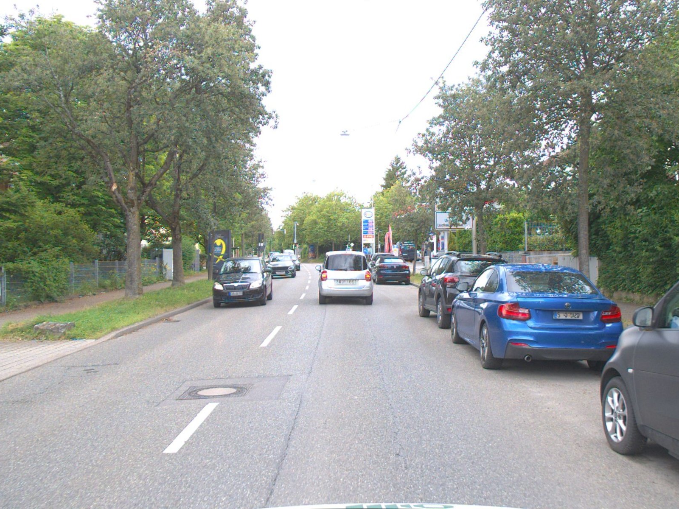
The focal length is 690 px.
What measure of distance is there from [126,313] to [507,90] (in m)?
10.7

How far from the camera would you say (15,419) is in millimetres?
7076

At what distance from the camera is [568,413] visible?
21.8 ft

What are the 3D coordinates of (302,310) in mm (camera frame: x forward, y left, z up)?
(18642, 988, -1450)

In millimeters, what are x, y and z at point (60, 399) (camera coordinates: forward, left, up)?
(7971, 3197, -1579)

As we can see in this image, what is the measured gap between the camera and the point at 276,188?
152 ft

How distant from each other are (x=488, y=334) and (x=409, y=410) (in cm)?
301

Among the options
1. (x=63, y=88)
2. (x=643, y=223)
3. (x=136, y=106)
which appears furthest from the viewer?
(x=136, y=106)

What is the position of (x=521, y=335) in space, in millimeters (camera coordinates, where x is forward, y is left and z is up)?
(8557, -2290, -975)

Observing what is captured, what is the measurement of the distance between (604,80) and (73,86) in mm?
17004

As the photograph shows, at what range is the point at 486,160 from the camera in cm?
2409

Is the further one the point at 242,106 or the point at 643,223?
the point at 242,106

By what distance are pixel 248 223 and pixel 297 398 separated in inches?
1553

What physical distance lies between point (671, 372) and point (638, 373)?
0.59 meters

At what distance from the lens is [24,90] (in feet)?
64.7

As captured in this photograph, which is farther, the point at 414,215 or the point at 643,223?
the point at 414,215

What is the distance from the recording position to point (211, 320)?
55.7 feet

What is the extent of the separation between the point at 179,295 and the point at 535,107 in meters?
14.0

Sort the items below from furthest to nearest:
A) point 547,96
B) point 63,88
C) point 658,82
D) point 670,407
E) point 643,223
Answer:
point 63,88 → point 643,223 → point 658,82 → point 547,96 → point 670,407

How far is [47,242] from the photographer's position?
26601mm

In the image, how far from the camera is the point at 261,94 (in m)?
21.7

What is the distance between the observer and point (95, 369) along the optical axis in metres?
10.3

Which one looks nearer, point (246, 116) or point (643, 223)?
point (643, 223)
